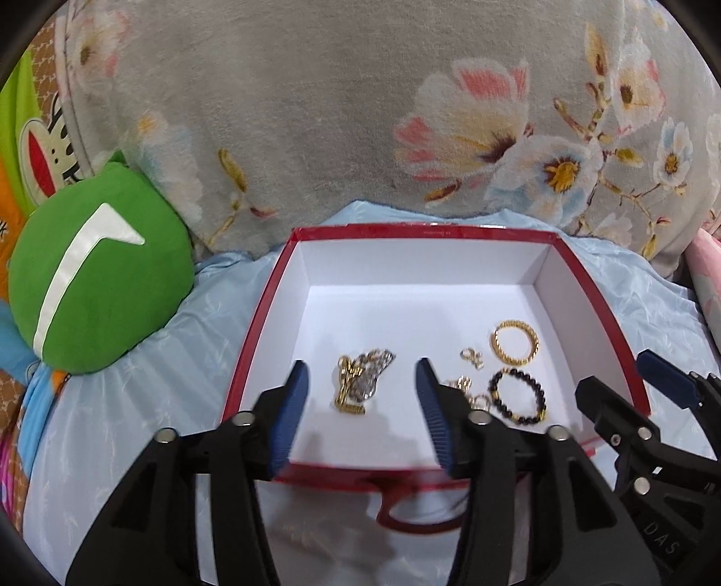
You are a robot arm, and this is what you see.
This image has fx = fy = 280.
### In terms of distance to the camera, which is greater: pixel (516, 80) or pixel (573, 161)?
pixel (573, 161)

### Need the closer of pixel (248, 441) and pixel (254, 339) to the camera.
pixel (248, 441)

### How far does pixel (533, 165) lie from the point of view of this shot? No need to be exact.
31 cm

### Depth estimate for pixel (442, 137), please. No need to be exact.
30 cm

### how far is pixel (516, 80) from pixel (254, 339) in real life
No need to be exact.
40 cm

